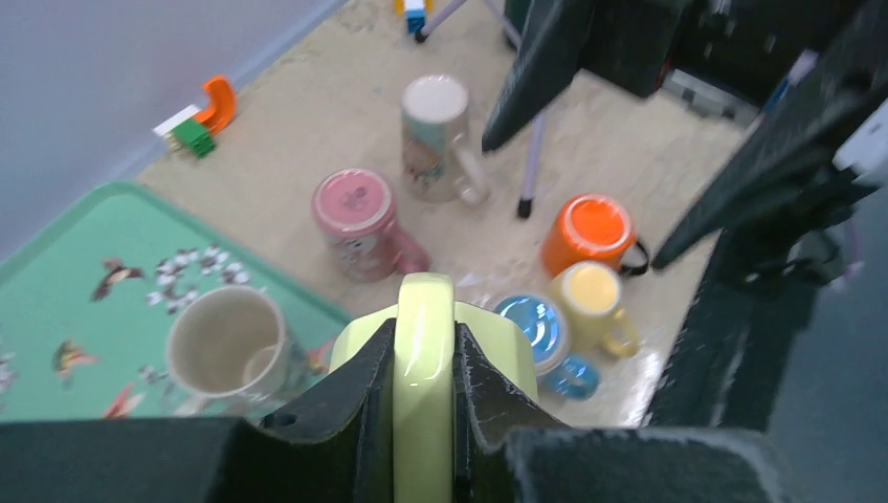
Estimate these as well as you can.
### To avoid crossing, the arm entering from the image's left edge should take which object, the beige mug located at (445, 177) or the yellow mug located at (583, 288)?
the beige mug

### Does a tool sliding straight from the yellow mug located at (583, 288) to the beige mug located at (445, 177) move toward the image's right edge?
no

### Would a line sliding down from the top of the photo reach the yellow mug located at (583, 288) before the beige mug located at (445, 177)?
no

